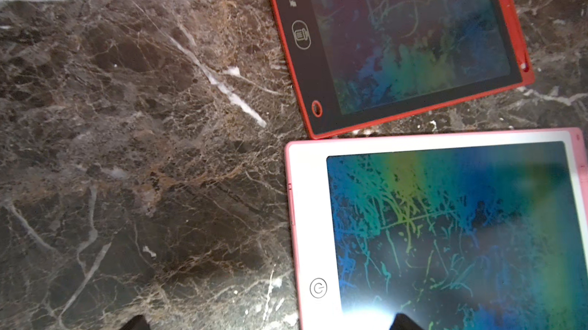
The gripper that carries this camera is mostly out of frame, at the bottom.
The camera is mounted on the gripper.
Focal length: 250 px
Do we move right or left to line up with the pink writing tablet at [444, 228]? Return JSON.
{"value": "right"}
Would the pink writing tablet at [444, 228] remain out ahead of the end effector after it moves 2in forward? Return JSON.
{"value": true}
